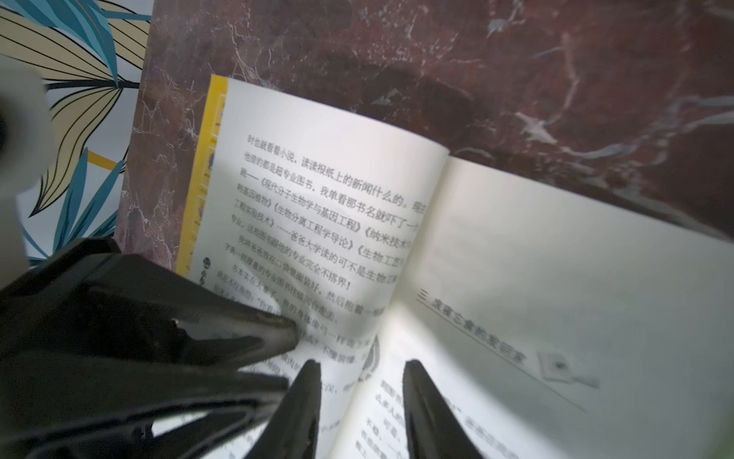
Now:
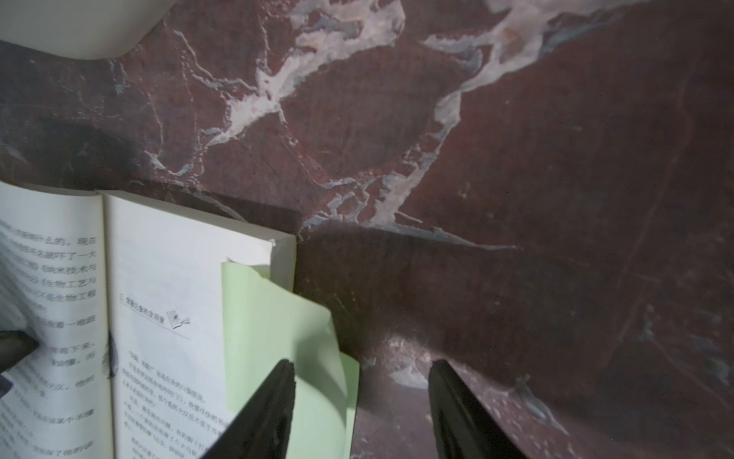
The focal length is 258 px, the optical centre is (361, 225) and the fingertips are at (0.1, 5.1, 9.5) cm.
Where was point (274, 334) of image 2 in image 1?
out of view
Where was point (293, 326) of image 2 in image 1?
out of view
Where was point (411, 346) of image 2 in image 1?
out of view
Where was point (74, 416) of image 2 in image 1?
[328, 426]
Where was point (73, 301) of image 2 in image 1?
[381, 283]
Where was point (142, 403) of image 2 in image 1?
[407, 440]
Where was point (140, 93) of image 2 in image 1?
[545, 33]
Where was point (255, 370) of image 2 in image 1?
out of view
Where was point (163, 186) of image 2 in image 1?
[538, 167]
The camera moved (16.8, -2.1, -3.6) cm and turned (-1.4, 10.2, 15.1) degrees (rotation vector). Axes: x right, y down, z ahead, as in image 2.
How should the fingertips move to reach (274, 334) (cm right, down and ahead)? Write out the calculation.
Same point in image 1: out of view, so can't triangulate
Depth: about 11.1 cm
Right of the camera: about -3.7 cm
Down from the camera: about 4.3 cm
Offset = (right, down, depth) - fingertips = (-3.7, 4.3, 11.1) - (0.1, 5.1, 9.5) = (-3.8, -0.8, 1.6) cm
Would the fingertips close on that exact spot? no
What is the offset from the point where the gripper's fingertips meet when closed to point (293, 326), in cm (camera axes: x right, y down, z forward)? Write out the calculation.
Same point in image 1: out of view, so can't triangulate
Depth: about 10.4 cm
Right of the camera: about -2.7 cm
Down from the camera: about 3.8 cm
Offset = (right, down, depth) - fingertips = (-2.7, 3.8, 10.4) - (0.1, 5.1, 9.5) = (-2.8, -1.3, 0.9) cm
Would the fingertips close on that exact spot? maybe
